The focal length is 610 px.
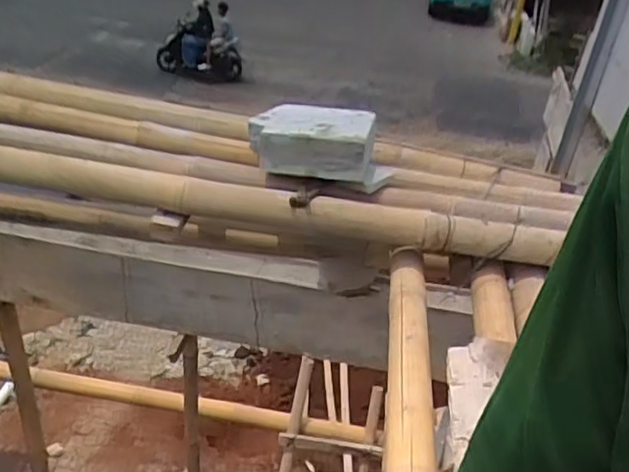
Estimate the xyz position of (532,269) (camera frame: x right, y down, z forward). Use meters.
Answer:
(0.385, 0.060, 1.084)

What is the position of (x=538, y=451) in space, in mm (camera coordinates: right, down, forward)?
(131, 126, 358)

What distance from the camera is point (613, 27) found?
176.8 cm

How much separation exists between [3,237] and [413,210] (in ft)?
4.56

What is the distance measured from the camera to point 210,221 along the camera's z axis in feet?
4.00

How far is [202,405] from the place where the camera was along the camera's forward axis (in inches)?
108.66

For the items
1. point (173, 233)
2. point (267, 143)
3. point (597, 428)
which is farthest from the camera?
point (173, 233)

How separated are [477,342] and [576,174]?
1.16 meters

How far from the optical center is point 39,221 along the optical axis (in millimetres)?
1328

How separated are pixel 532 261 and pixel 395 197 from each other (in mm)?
269

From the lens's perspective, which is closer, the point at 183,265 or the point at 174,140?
the point at 174,140

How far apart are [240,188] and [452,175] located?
416mm

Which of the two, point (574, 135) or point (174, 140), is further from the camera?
point (574, 135)

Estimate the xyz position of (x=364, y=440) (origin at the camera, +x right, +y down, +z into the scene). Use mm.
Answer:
(227, 934, 2792)

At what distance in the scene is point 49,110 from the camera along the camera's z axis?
118.9 centimetres

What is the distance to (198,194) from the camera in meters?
1.09

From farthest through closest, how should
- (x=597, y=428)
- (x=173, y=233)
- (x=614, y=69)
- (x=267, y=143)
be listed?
(x=614, y=69), (x=173, y=233), (x=267, y=143), (x=597, y=428)

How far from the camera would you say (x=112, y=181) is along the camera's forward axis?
1106mm

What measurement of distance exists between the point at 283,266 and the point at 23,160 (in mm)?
944

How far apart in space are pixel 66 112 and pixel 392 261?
27.33 inches

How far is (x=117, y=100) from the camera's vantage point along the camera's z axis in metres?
1.18

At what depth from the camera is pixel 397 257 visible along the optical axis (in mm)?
1177
